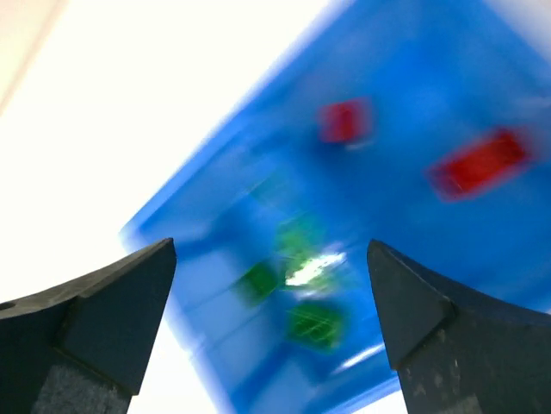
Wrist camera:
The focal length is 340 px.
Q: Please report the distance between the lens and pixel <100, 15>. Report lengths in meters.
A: 0.433 meters.
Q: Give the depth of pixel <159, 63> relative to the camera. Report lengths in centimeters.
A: 39.8 centimeters.
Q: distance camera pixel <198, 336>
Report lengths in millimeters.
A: 279 millimeters.
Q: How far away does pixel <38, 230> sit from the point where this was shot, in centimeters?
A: 51.1 centimeters.
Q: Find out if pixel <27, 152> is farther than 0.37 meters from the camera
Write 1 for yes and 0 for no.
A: 1
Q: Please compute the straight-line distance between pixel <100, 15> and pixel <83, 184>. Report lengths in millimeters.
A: 222 millimeters.
